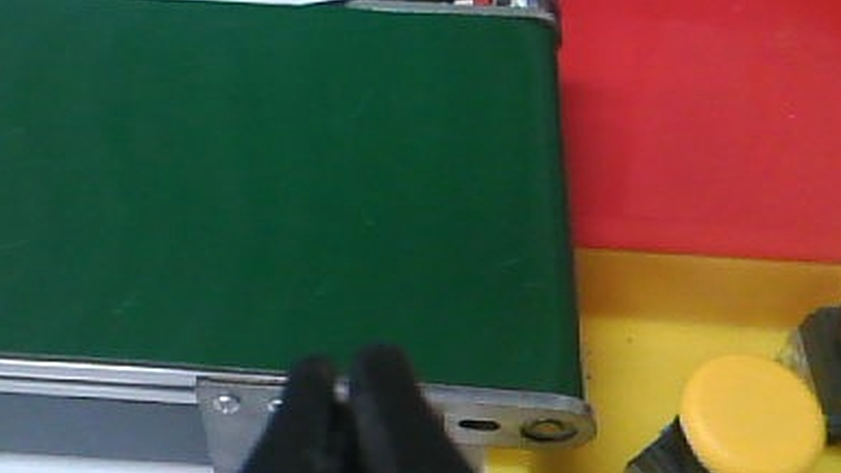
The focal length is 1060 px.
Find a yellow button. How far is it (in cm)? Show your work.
Location: (748, 415)
Opposite edges: (705, 466), (793, 378)
Size in pixels = √((793 - 705)² + (466 - 378)²) = 124 px
Actual size ≈ 3.6 cm
Distance = focal length · actual size / size in pixels = 1060 · 3.6 / 124 = 30.8 cm
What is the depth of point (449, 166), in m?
0.356
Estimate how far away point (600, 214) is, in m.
0.422
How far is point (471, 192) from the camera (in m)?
0.349
